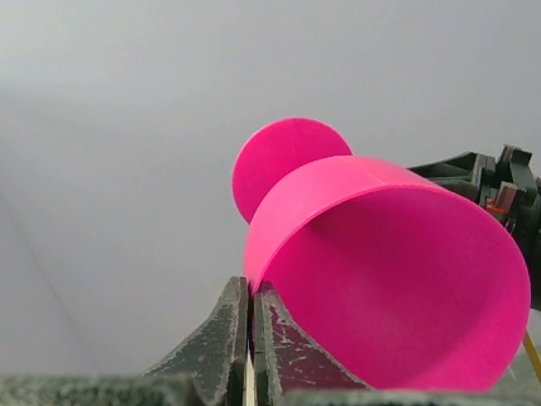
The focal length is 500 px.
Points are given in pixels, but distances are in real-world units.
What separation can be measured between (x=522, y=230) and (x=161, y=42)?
2.209 ft

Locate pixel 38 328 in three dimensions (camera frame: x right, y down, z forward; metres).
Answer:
(-0.347, 0.187, 0.720)

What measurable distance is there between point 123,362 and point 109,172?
328 millimetres

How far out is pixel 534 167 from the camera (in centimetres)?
86.5

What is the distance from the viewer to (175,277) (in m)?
0.83

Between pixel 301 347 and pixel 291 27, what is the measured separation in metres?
0.77

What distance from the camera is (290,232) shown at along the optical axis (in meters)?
0.13

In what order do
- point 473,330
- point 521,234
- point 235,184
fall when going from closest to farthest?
point 473,330, point 521,234, point 235,184

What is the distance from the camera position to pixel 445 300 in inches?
6.83

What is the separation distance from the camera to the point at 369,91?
2.689 ft

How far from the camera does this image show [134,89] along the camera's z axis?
0.78 metres

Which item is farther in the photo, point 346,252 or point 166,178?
point 166,178

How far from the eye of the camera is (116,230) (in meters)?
0.81

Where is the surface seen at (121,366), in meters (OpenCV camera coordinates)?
(-0.258, 0.284, 0.839)

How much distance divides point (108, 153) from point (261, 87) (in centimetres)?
26.6

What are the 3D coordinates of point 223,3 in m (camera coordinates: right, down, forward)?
(-0.073, -0.308, 0.778)

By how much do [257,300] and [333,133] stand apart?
0.17 m

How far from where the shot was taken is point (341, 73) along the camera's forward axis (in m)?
0.81

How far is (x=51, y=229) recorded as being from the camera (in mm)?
799

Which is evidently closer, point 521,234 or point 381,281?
point 381,281

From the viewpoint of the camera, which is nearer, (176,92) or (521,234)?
(521,234)

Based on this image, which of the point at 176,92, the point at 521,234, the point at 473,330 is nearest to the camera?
the point at 473,330

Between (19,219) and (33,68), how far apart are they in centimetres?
23.9
